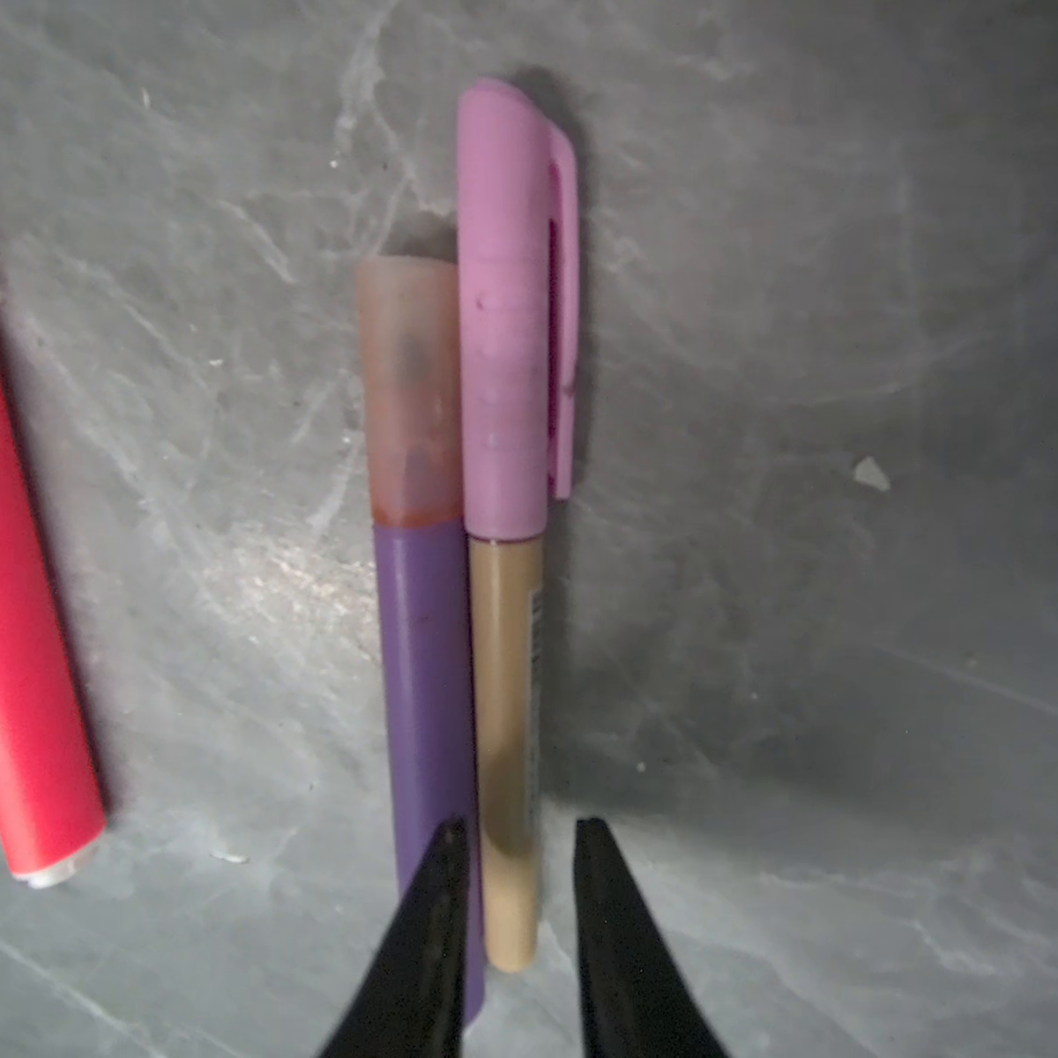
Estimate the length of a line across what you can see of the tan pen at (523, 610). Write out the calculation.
Actual span ≈ 13.7 cm
Opposite edges: (516, 89), (528, 965)
Span in pixels = sqrt((528 - 516)^2 + (965 - 89)^2) = 876 px
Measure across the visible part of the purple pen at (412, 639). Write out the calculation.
Actual span ≈ 1.4 cm
Opposite edges: (381, 641), (469, 637)
Span in pixels = sqrt((469 - 381)^2 + (641 - 637)^2) = 88 px
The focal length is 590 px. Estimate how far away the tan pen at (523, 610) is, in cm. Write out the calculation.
Distance = focal length * actual span / span in pixels = 590 * 13.7 / 876 = 9.2 cm
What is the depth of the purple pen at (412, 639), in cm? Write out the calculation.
Distance = focal length * actual span / span in pixels = 590 * 1.4 / 88 = 9.4 cm
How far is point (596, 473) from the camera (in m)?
0.098
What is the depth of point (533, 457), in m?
0.089
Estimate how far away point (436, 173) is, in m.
0.091
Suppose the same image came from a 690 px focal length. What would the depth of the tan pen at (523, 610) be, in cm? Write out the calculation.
Distance = focal length * actual span / span in pixels = 690 * 13.7 / 876 = 10.8 cm
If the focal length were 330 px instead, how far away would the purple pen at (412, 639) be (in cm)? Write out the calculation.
Distance = focal length * actual span / span in pixels = 330 * 1.4 / 88 = 5.2 cm
